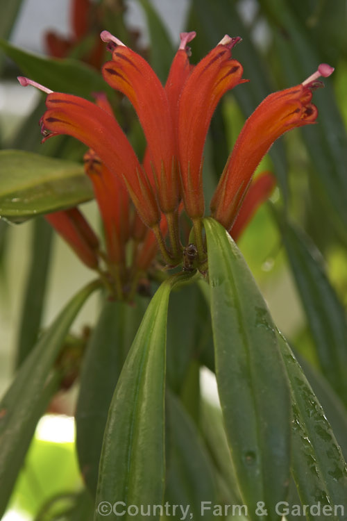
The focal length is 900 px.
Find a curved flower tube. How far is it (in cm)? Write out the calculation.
Pixel: (261, 140)
Edge pixels: (212, 214), (321, 64)
Size in the image = sqrt((321 - 212)**2 + (214 - 64)**2) = 185 px
Physical size ~ 6.7 cm
Distance = focal length * physical size / size in the image = 900 * 6.7 / 185 = 32.6 cm
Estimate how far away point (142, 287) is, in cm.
42.1
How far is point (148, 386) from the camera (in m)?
0.298
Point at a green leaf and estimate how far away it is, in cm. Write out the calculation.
Pixel: (102, 381)
Edge pixels: (85, 483), (120, 303)
Size in the image = sqrt((120 - 85)**2 + (483 - 303)**2) = 183 px
Physical size ~ 8.4 cm
Distance = focal length * physical size / size in the image = 900 * 8.4 / 183 = 41.3 cm
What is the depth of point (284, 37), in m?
0.521
